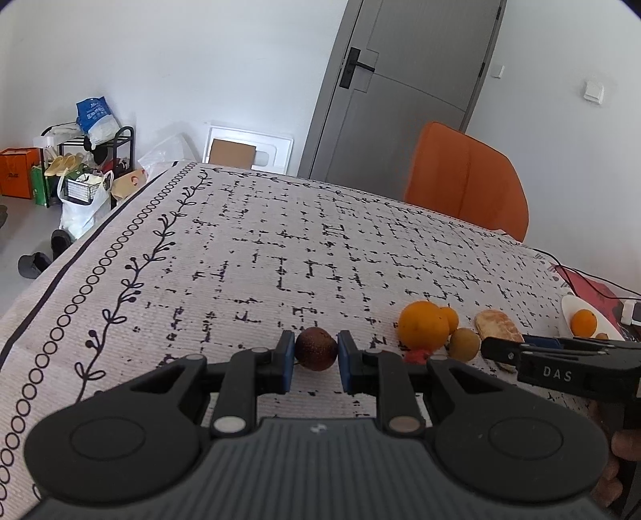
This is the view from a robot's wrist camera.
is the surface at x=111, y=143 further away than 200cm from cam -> no
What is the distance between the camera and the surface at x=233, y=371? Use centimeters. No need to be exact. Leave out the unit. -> 8
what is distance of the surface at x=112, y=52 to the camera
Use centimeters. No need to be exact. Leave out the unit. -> 104
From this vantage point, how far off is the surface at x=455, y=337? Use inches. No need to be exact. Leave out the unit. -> 8
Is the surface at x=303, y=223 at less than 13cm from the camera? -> no
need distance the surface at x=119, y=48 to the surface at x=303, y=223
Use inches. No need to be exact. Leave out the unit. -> 69
